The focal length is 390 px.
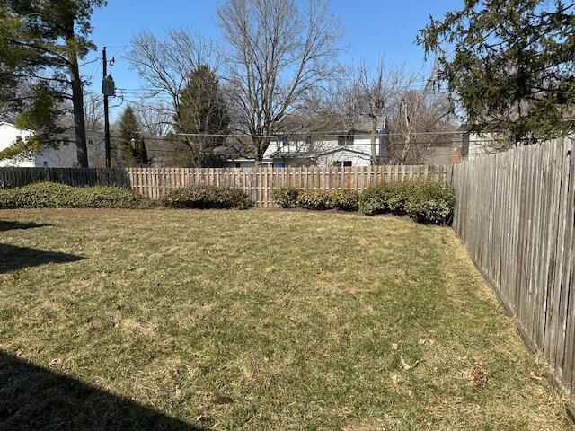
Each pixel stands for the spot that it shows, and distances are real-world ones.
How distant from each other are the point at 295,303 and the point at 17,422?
2.57 m

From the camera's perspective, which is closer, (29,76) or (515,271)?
(515,271)

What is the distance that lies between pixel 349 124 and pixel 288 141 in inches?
195

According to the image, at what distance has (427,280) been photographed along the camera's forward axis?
510 cm

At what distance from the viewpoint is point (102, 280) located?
498cm

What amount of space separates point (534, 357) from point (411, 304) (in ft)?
4.44

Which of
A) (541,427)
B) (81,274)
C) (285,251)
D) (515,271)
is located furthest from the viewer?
(285,251)

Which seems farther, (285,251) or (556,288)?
(285,251)

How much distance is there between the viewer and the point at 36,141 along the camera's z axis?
1745 centimetres

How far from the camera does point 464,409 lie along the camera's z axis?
7.88 feet

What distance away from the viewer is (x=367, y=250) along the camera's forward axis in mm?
6852

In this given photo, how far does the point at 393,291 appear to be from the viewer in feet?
15.2

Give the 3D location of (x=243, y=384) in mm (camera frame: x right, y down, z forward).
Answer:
(-301, 1148, 2672)

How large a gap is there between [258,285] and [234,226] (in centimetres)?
492

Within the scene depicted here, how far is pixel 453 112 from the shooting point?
9477 millimetres

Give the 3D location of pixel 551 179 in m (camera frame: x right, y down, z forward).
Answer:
(1.90, -0.26, 2.84)

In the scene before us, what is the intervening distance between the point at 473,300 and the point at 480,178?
7.69ft

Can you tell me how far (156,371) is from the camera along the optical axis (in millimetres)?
2826

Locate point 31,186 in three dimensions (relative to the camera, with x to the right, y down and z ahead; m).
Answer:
(-9.16, -1.05, 14.12)

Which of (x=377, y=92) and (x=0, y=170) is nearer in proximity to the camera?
(x=0, y=170)

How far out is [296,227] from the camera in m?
9.40

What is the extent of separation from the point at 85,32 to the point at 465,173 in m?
16.9

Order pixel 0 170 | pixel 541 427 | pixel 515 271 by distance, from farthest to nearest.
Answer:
pixel 0 170
pixel 515 271
pixel 541 427
